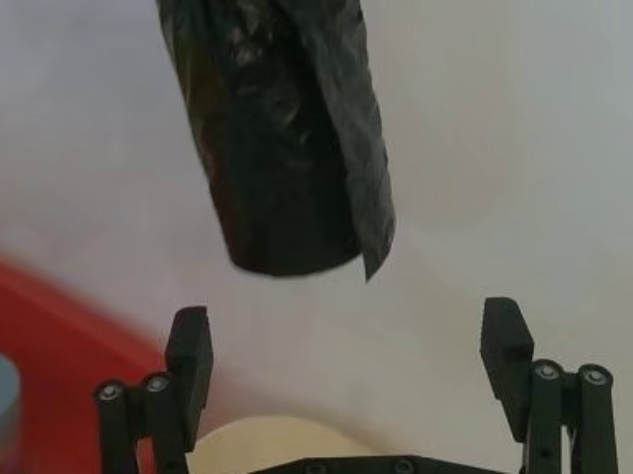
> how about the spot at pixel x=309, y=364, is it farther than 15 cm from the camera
yes
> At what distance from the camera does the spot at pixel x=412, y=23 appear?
approximately 23.8 cm
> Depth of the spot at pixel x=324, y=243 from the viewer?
approximately 15.3 cm
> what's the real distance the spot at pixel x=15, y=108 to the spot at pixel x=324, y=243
approximately 26.0 cm
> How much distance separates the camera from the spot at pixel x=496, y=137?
approximately 24.1 cm
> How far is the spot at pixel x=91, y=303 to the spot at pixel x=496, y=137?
approximately 24.9 cm
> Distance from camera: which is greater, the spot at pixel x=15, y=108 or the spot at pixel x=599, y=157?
the spot at pixel x=15, y=108
